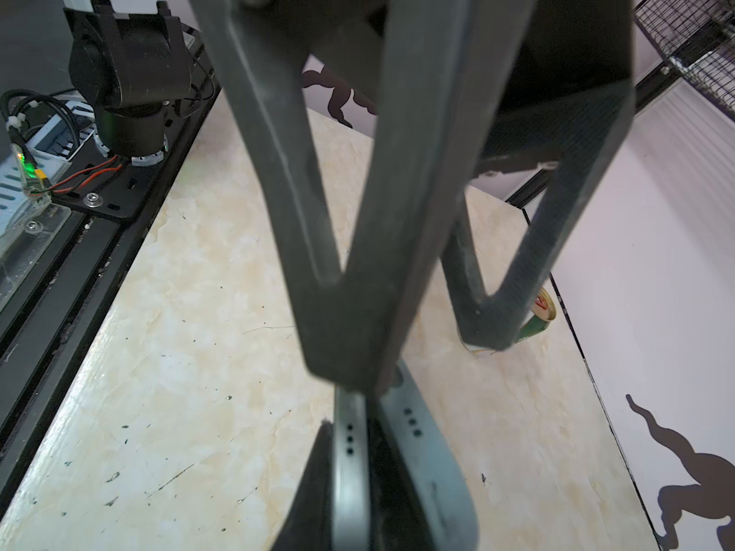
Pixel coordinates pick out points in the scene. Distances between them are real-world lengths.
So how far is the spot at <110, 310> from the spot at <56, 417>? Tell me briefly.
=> approx 8.3 cm
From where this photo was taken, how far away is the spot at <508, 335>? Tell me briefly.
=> 10.0 cm from the camera.
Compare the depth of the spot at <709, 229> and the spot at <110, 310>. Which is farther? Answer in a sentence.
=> That's the spot at <709, 229>.
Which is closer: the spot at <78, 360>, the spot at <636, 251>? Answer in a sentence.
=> It's the spot at <78, 360>.
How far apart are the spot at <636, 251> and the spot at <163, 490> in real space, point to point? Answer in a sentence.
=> That's roughly 76.4 cm.
